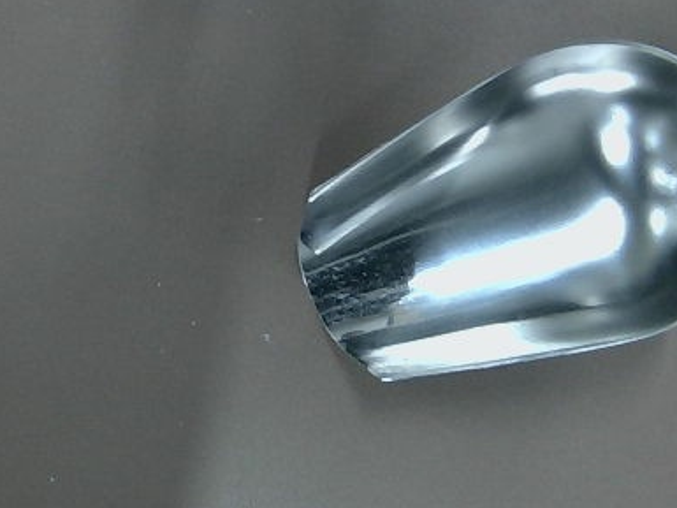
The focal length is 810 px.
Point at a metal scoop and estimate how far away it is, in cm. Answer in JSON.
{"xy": [537, 213], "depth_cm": 27.5}
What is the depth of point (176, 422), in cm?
29.4
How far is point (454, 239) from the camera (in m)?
0.28
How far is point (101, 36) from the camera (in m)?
0.30
